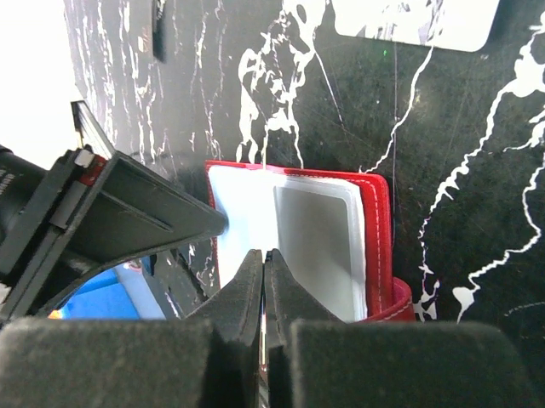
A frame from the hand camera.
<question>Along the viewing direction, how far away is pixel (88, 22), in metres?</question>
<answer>0.473 metres</answer>
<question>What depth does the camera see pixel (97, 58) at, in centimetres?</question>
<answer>47.7 centimetres</answer>
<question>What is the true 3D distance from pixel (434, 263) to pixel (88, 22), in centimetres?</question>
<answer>52.0 centimetres</answer>
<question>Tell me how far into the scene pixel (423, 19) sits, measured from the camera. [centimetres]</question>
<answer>10.4 centimetres</answer>
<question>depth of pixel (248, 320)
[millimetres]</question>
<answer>77 millimetres</answer>
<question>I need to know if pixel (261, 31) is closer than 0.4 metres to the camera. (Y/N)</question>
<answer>Y</answer>
